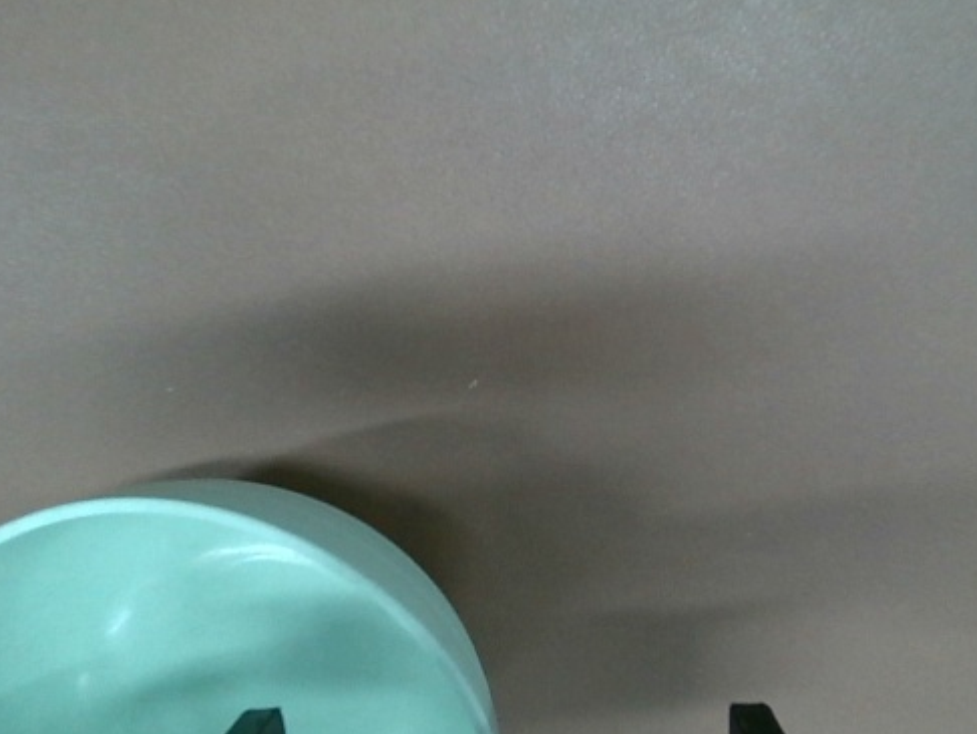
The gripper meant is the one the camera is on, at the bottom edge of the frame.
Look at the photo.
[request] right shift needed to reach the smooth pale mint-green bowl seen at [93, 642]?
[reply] No.
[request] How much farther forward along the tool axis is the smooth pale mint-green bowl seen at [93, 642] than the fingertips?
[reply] Close to 41mm.
